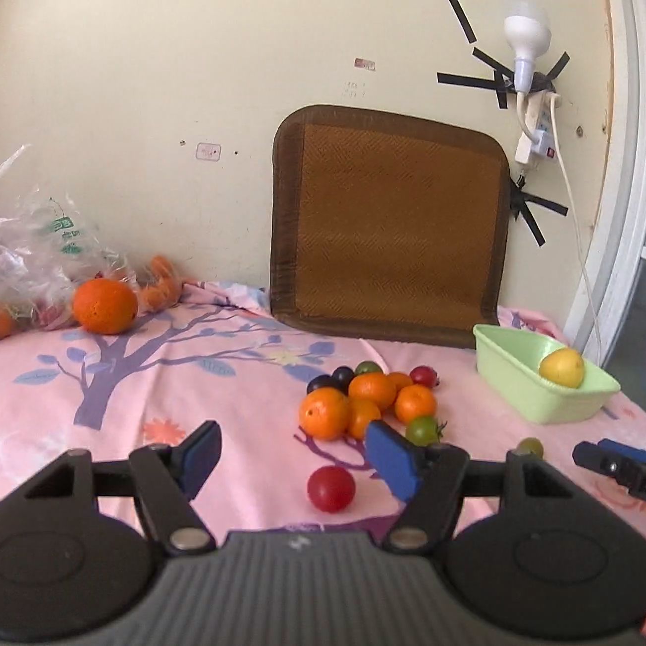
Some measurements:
To grasp the red tomato at (331,488), what opening width is needed? Report lengths in cm. Answer: About 2.9 centimetres across.
Compare the depth of the brown woven mat at (389,224) and the red tomato at (331,488). Which is farther? Answer: The farther one is the brown woven mat.
What's the depth of the large orange at (105,306) in this frame? Report lengths in cm. Answer: 34.7 centimetres from the camera.
